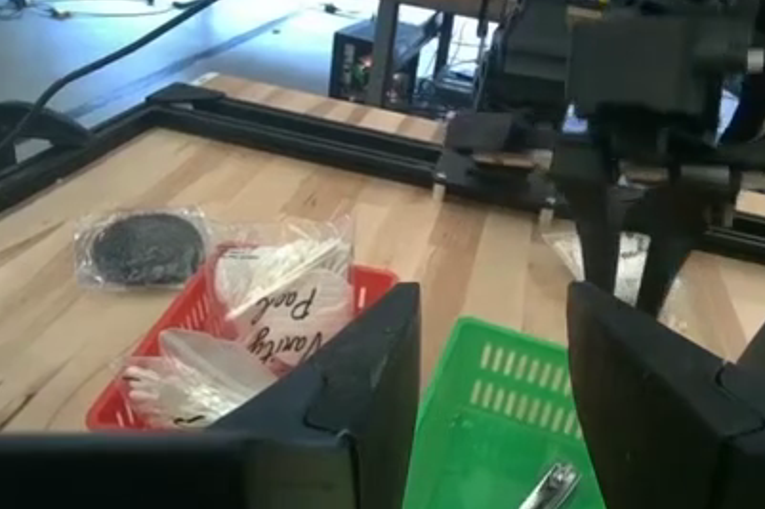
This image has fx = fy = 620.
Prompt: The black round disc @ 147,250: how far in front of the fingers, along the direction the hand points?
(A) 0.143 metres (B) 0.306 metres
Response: B

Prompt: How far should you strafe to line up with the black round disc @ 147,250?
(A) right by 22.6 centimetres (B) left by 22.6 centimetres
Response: B

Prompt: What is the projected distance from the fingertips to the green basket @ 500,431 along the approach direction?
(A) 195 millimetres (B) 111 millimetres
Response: A

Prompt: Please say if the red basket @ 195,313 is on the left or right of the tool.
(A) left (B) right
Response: A

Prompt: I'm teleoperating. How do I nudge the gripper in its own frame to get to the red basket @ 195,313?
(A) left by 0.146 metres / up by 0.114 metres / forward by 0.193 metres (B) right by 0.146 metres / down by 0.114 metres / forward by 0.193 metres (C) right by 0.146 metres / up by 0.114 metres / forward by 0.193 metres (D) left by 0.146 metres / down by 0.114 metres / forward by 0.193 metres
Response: D

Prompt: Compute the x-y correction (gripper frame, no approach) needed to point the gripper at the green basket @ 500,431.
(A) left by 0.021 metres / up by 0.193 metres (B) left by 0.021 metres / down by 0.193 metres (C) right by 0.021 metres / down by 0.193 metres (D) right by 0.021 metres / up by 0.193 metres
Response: C

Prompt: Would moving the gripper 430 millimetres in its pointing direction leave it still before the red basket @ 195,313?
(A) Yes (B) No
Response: B

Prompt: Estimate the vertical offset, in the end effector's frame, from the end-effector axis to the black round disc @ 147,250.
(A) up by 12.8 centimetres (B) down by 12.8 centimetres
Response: B

